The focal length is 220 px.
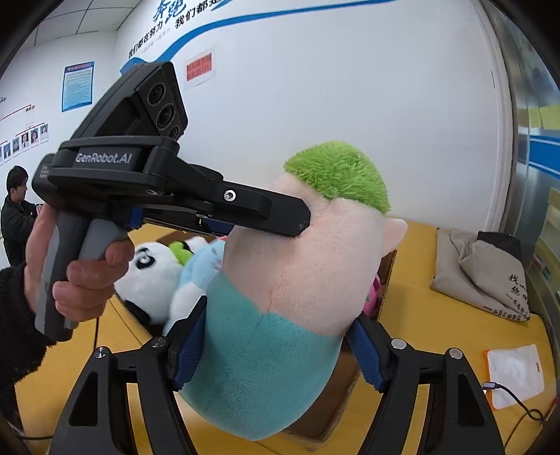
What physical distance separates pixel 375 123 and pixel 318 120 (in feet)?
0.69

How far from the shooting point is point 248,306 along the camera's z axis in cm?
9.3

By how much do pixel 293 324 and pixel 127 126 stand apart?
12.9cm

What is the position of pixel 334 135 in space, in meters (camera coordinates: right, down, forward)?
(0.209, -0.379, 0.685)

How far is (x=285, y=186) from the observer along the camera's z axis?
0.11 metres

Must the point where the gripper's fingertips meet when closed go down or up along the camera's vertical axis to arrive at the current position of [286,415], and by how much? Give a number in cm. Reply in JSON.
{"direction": "down", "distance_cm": 5.5}

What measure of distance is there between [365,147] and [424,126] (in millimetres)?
235

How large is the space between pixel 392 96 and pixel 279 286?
75.2cm

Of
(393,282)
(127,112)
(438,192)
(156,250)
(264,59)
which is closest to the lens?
(127,112)

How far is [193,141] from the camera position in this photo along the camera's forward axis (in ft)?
3.46

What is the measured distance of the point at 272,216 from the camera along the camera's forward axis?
0.09m

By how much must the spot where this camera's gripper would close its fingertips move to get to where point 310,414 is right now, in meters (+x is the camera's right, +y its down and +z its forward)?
(0.038, 0.164, 0.056)

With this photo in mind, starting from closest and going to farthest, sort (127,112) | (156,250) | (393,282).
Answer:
(127,112)
(156,250)
(393,282)

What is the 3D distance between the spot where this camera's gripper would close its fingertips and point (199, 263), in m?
0.15

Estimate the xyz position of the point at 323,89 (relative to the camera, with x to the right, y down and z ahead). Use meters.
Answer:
(0.169, -0.548, 0.618)

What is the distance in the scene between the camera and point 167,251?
313 mm

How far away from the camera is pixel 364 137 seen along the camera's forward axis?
2.072ft

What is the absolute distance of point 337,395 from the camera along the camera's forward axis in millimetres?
203

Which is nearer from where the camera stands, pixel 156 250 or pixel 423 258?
pixel 156 250

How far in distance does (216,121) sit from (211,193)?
1053mm

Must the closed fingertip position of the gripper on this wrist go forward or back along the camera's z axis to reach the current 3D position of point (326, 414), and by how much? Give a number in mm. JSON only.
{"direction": "forward", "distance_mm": 54}

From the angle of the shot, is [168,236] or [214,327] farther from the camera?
[168,236]

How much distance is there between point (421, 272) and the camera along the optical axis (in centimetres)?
40.5

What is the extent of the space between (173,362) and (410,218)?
801mm

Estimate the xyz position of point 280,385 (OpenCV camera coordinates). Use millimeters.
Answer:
(2, 68, 85)

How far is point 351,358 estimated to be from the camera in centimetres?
24.8

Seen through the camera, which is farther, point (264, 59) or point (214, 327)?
point (264, 59)
